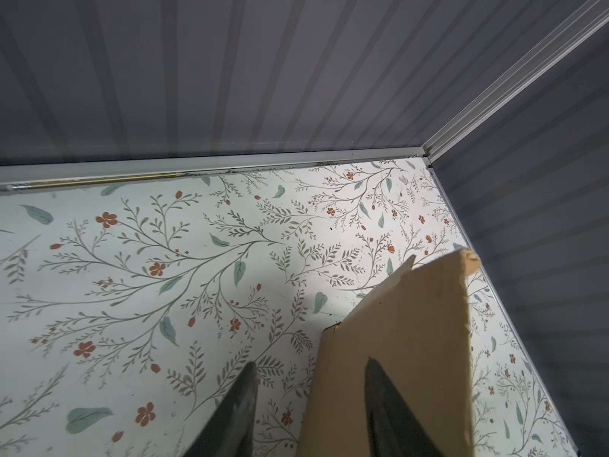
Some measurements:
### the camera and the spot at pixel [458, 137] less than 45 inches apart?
yes

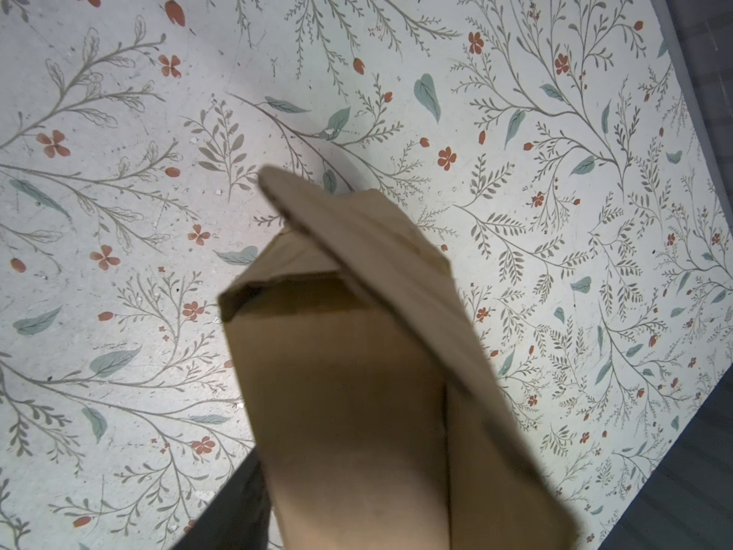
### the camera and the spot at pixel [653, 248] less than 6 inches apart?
no

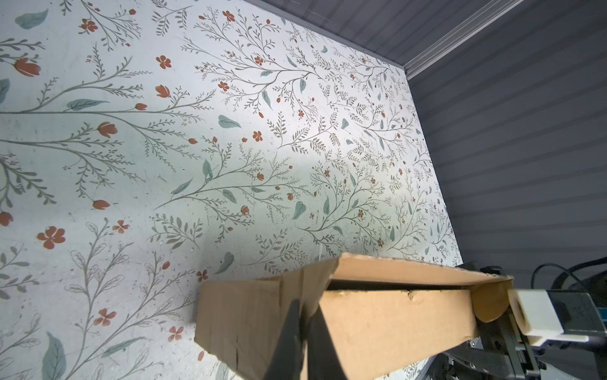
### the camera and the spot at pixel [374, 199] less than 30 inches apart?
yes

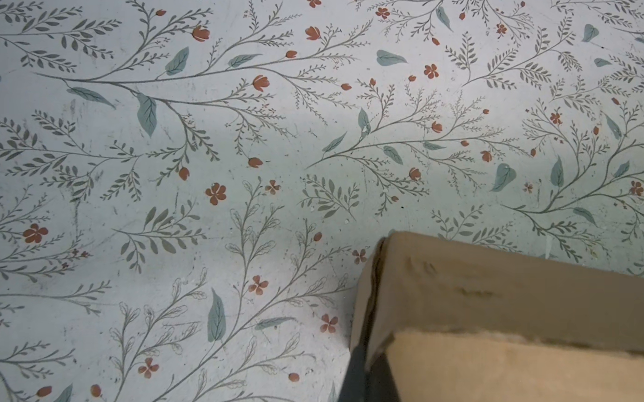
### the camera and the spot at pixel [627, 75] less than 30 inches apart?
yes

